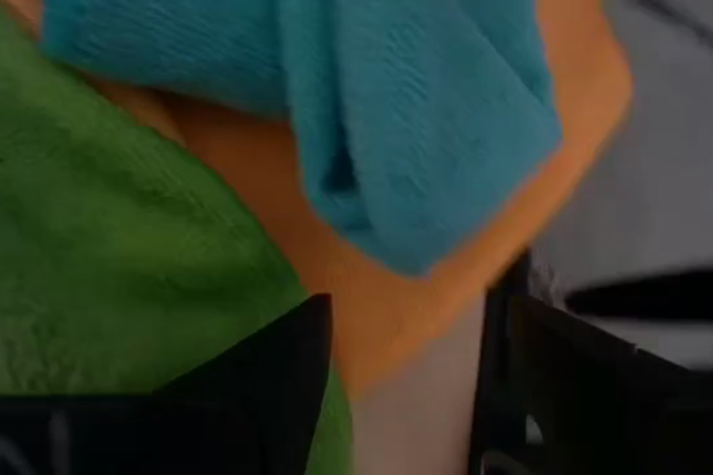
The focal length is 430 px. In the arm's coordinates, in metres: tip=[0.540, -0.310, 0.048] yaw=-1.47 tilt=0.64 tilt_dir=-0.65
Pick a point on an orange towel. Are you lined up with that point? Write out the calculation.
Orange towel: at (394, 310)
Spot straight below the gripper: (376, 310)
Error right in the picture: about 0.006 m
Error up in the picture: about 0.000 m
Picture right, in the arm's axes = (cos(yaw), sin(yaw)) = (cos(-1.47), sin(-1.47)) = (0.101, -0.995)
Picture up, in the arm's axes = (-sin(yaw), cos(yaw)) = (0.995, 0.101)
Move = error right * picture right + error up * picture up = 0.006 * (0.101, -0.995) + 0.000 * (0.995, 0.101) = (0.001, -0.006) m
Goal = tip + move = (0.540, -0.310) + (0.001, -0.006) = (0.541, -0.316) m
Length of the move = sqrt(0.001^2 + (-0.006)^2) = 0.006 m
Lined up (within 0.02 m)? 0.006 < 0.02, so yes
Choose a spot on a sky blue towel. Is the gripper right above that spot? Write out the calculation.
Sky blue towel: at (406, 79)
Spot straight below the gripper: (376, 310)
Error right in the picture: about -0.018 m (as if seen from straight overhead; perspective puts the point's pixel right of the landing spot)
Error up in the picture: about 0.050 m
Picture right, in the arm's axes = (cos(yaw), sin(yaw)) = (cos(-1.47), sin(-1.47)) = (0.101, -0.995)
Picture up, in the arm's axes = (-sin(yaw), cos(yaw)) = (0.995, 0.101)
Move = error right * picture right + error up * picture up = -0.018 * (0.101, -0.995) + 0.050 * (0.995, 0.101) = (0.048, 0.023) m
Goal = tip + move = (0.540, -0.310) + (0.048, 0.023) = (0.588, -0.287) m
Length of the move = sqrt(0.048^2 + 0.023^2) = 0.053 m
Lined up (within 0.02 m)? 0.053 >= 0.02, so no
